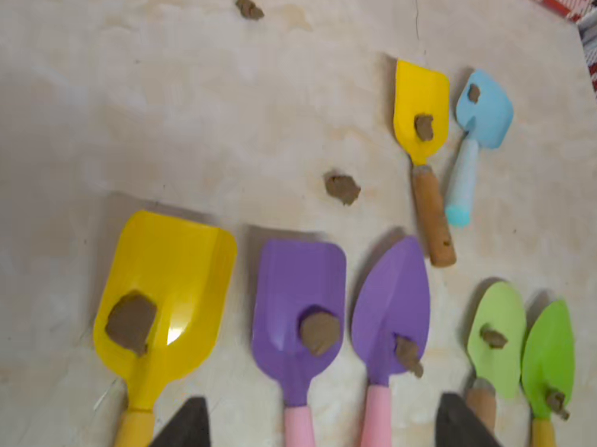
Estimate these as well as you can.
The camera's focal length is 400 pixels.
**Question:** Where does the yellow trowel @ (175,257) sit, left or right, with respect to the gripper?
**Answer:** left

**Question:** my fingertips and the glossy purple trowel @ (301,279), less than 30 cm apart? Write 1 for yes and 0 for no.
**Answer:** 1

**Question:** Work out how far the yellow trowel @ (175,257) is from the camera's viewpoint.
**Answer:** approx. 24.6 cm

